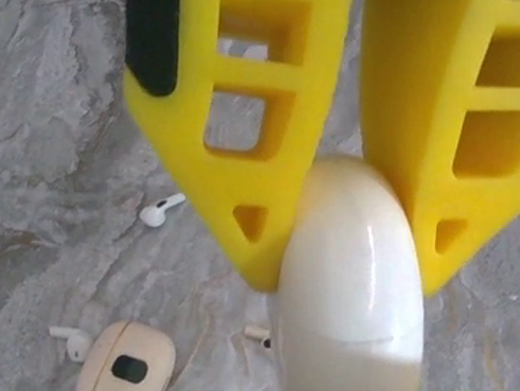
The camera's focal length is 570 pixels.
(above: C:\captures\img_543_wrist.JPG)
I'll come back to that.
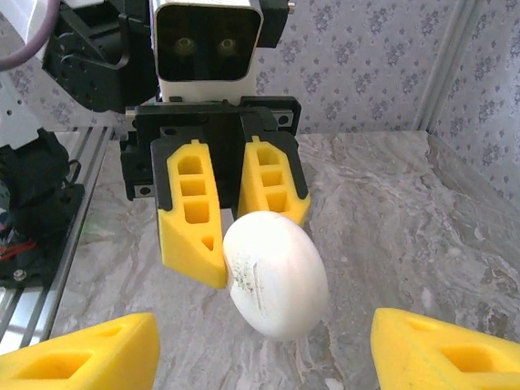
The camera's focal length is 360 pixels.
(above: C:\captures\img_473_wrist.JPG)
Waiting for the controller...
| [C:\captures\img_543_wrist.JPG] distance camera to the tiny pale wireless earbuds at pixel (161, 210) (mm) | 363 |
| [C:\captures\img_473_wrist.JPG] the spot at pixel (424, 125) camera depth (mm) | 866 |
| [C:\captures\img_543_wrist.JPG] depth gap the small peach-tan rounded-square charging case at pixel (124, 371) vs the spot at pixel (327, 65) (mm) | 216 |
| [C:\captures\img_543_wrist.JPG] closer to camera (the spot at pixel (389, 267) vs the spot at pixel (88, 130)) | spot at pixel (389, 267) |
